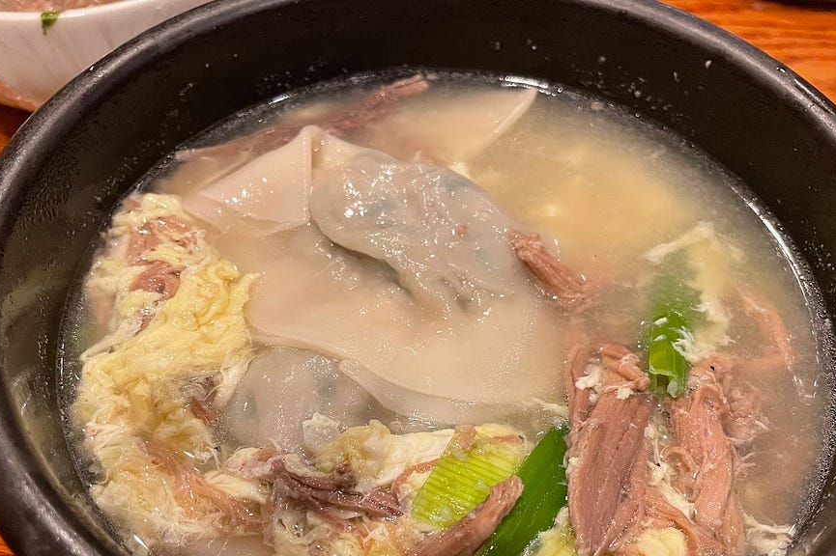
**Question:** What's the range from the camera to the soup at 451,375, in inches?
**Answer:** about 8.5 in

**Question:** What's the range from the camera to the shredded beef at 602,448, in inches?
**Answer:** about 7.8 in

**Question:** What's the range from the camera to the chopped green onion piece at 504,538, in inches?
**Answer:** about 7.4 in

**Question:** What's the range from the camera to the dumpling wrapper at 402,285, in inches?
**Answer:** about 9.0 in

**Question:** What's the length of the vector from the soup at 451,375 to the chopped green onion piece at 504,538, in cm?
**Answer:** about 4.0 cm

